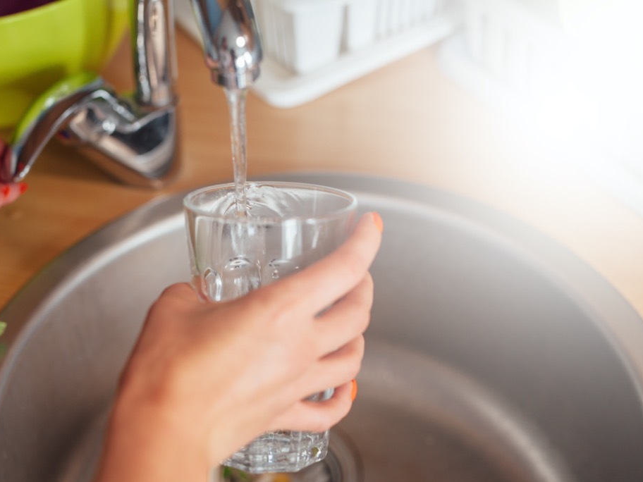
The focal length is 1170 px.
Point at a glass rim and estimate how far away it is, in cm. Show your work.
Pixel: (272, 183)
Endpoints: (182, 202), (357, 202)
Size in pixels = 357 − 182 = 175 px
Physical size ≈ 8.5 cm
Distance from the camera = focal length × physical size / size in pixels = 1170 × 8.5 / 175 = 56.8 cm
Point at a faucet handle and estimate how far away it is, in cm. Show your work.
Pixel: (97, 132)
Endpoints: (19, 123), (177, 140)
Size in pixels = √((177 − 19)² + (140 − 123)²) = 159 px
Physical size ≈ 10.0 cm
Distance from the camera = focal length × physical size / size in pixels = 1170 × 10.0 / 159 = 73.6 cm
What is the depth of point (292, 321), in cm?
52.0
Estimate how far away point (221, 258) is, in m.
0.598
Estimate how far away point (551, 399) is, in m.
0.729
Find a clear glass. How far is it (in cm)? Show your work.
Pixel: (260, 261)
Endpoints: (258, 184), (278, 471)
Size in pixels = √((278 − 258)² + (471 − 184)²) = 288 px
Physical size ≈ 14.6 cm
Distance from the camera = focal length × physical size / size in pixels = 1170 × 14.6 / 288 = 59.3 cm
